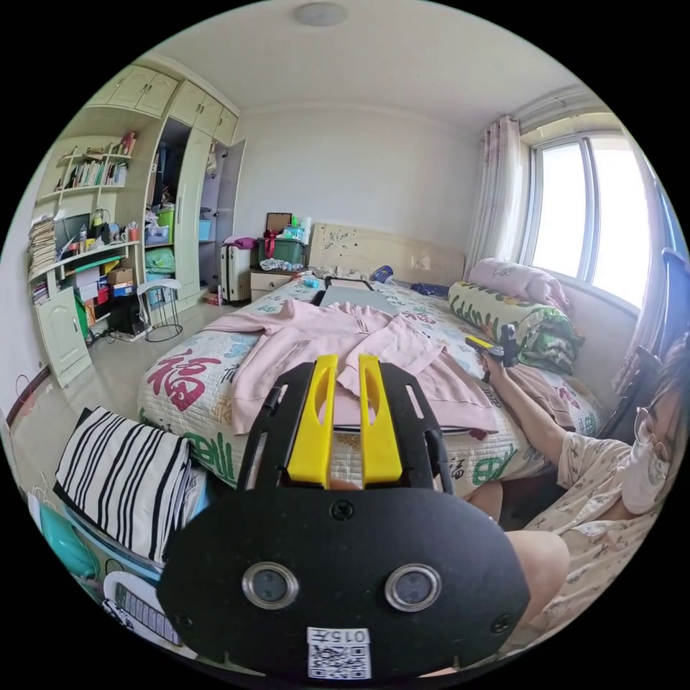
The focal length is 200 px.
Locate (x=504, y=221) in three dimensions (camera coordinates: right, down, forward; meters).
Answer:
(1.756, -1.461, 1.540)

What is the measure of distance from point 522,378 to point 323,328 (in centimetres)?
83.9

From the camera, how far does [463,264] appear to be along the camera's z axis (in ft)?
8.535

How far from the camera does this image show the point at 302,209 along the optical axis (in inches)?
92.58

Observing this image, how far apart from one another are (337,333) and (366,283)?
1.711 metres

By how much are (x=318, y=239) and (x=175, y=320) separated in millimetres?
2129

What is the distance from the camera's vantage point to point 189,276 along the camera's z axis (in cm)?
213.5

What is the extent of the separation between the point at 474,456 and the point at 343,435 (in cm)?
37.1

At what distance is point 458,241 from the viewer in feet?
8.080

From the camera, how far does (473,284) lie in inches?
60.66

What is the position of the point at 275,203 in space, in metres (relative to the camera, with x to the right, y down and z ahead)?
(-1.003, -2.089, 2.285)

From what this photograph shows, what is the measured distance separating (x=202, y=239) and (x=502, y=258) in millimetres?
3916

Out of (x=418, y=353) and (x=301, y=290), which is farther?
(x=301, y=290)

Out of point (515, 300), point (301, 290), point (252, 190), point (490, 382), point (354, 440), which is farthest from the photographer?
point (252, 190)

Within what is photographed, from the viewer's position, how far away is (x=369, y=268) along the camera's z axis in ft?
8.652

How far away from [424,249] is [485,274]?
4.568 ft

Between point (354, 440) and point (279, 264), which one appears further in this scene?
point (279, 264)

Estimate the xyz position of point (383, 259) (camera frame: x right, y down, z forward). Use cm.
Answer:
(50.4, -128.1, 260.3)

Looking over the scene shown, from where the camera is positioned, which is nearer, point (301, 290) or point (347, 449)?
point (347, 449)

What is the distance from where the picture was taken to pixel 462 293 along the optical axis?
153.6 cm

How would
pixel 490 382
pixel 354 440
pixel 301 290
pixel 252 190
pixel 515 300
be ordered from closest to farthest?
pixel 354 440 < pixel 490 382 < pixel 515 300 < pixel 301 290 < pixel 252 190

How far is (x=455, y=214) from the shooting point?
2279mm

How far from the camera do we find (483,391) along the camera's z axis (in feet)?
1.881
